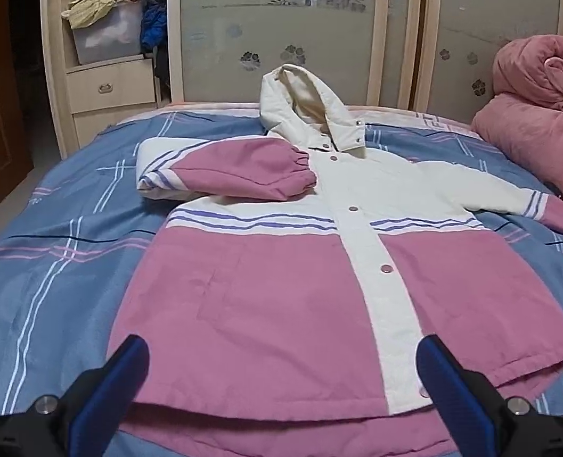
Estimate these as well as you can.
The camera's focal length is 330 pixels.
farther from viewpoint the point at [372, 403] vs the point at [19, 158]	point at [19, 158]
depth of the point at [164, 206] (centimeters)	48.9
closer: the point at [531, 255] or the point at [25, 148]	point at [531, 255]
measured depth of the point at [495, 110] (centimeters)	96.4
Euclidean distance the point at [19, 158] to the point at [25, 148] (centimeters)	11.0
the point at [1, 249] depth (centimeters)	38.9
